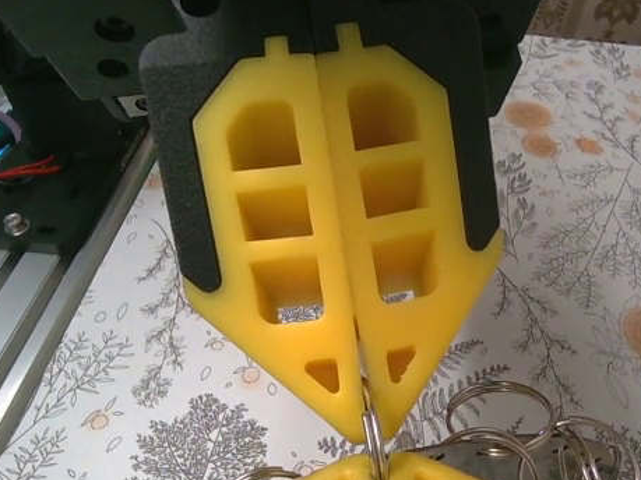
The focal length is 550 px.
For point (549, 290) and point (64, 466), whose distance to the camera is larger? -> point (549, 290)
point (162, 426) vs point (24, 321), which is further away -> point (24, 321)
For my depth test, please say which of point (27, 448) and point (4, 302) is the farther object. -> point (4, 302)
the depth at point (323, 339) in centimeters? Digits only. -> 8.6
